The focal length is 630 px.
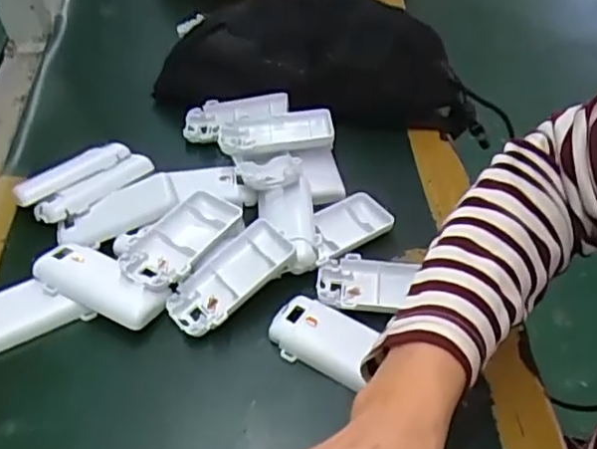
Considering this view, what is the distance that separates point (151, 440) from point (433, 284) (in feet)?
0.65

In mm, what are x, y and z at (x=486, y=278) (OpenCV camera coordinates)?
(93, 27, 304)

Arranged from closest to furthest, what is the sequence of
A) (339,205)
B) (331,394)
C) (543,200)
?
(543,200), (331,394), (339,205)

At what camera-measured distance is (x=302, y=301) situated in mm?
436

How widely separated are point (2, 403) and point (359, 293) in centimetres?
24.7

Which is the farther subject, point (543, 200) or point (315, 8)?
point (315, 8)

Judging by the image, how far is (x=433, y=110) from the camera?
617 mm

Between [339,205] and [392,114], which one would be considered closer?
[339,205]

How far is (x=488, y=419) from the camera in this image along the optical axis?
1.252 feet

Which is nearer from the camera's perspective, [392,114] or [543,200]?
[543,200]

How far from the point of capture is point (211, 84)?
23.99 inches

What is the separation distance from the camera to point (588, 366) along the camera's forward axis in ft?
4.08

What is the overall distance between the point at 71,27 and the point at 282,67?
0.30 meters

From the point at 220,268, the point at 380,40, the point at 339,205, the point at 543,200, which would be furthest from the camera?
the point at 380,40

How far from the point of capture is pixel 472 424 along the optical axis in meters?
0.38

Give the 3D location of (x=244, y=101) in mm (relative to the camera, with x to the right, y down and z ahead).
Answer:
(-50, -115, 605)

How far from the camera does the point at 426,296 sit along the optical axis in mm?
307

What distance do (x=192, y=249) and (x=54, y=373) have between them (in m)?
0.13

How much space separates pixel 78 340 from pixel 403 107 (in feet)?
1.19

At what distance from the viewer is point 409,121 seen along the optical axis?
2.019 ft

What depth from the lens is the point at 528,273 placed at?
1.050ft

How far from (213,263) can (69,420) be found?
0.462 feet

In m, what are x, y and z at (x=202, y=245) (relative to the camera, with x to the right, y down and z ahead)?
(-0.070, 0.016, 0.467)
